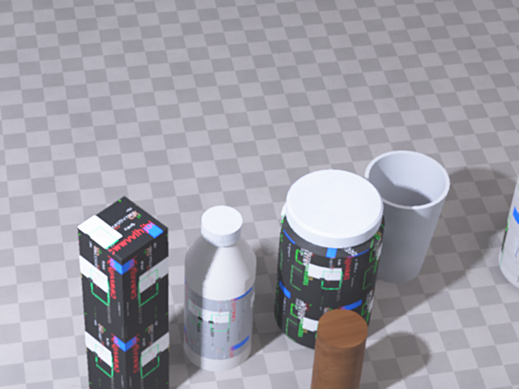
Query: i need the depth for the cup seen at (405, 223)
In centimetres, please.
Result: ~110.0 cm.
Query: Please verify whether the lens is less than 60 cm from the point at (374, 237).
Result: Nope.
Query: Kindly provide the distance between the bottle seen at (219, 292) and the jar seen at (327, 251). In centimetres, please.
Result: ~8.7 cm.
